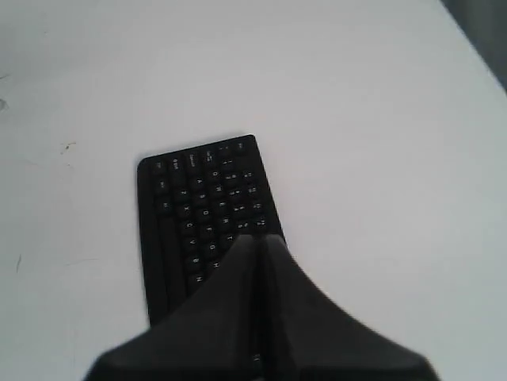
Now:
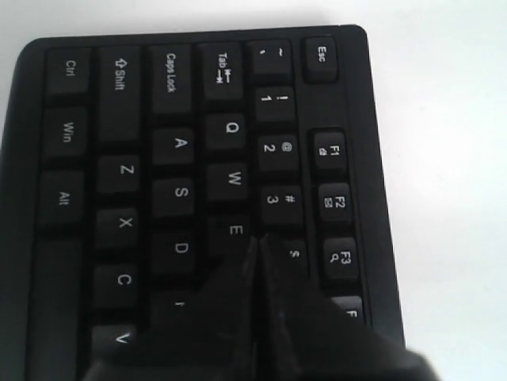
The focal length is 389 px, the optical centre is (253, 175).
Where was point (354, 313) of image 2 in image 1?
[262, 220]
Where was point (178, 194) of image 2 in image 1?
[201, 197]
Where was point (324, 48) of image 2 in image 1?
[241, 144]
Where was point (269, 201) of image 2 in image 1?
[231, 193]
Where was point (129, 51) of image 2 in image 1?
[177, 156]
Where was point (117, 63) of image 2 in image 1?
[174, 160]
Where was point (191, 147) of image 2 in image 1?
[202, 182]
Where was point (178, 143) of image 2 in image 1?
[198, 181]
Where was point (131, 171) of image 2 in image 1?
[185, 192]
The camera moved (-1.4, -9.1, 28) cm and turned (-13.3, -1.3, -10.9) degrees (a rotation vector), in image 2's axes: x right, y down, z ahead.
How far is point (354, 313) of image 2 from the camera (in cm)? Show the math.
Match in image 1: (262, 220)
Lens distortion: small
With the camera's turn undone = (262, 220) rotated by (13.3, 1.3, 10.9) degrees = (271, 132)
Shift in y = 132 - 313 = -181 px
Pixels from centre = 132 - 175 = -43 px
Depth = (focal length × move down - pixels from centre × move ahead) / shift = (389 × (-9.1) - (-43) × 28) / (-181) = (-3539.9 - (-1204)) / (-181) = -2335.9 / (-181) = 12.9 cm
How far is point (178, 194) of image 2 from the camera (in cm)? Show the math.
Match in image 1: (201, 197)
Lens distortion: small
With the camera's turn undone = (201, 197) rotated by (13.3, 1.3, 10.9) degrees = (215, 97)
Shift in y = 97 - 194 = -97 px
Pixels from centre = 97 - 175 = -78 px
Depth = (focal length × move down - pixels from centre × move ahead) / shift = (389 × (-9.1) - (-78) × 28) / (-97) = (-3539.9 - (-2184)) / (-97) = -1355.9 / (-97) = 14.0 cm
